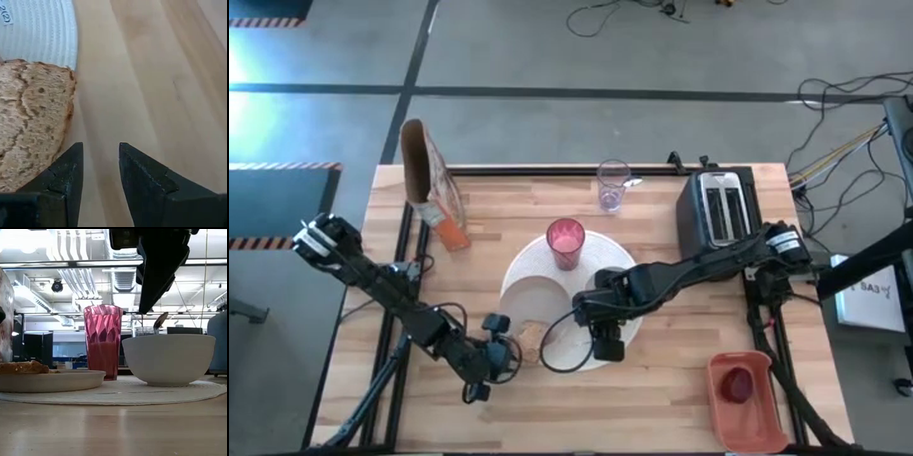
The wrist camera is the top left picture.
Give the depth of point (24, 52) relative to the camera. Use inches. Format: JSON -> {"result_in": 6.0}
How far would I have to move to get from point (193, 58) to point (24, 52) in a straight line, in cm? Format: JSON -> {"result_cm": 13.3}
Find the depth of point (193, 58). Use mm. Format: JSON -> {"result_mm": 173}
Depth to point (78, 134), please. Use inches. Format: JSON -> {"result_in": 5.4}
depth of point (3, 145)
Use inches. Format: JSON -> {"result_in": 3.9}
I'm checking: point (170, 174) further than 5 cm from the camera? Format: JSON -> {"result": true}
